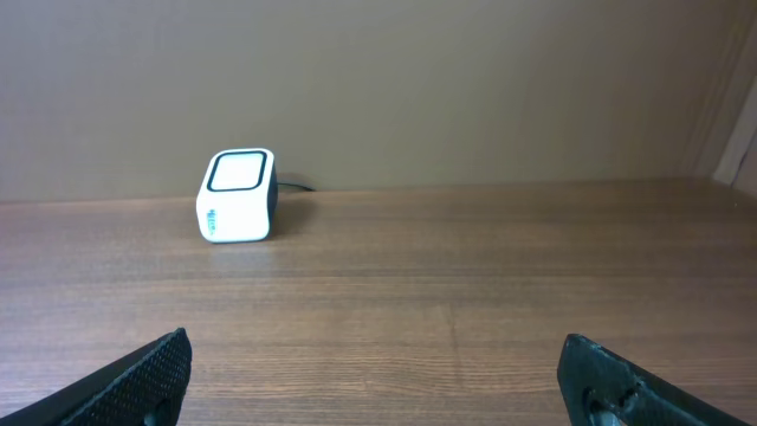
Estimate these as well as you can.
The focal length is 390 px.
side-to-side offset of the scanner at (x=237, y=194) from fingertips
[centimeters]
17.5 centimeters to the left
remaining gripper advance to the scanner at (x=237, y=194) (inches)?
14.7 inches
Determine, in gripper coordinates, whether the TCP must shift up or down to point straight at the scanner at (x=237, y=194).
down
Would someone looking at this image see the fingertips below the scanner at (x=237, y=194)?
yes
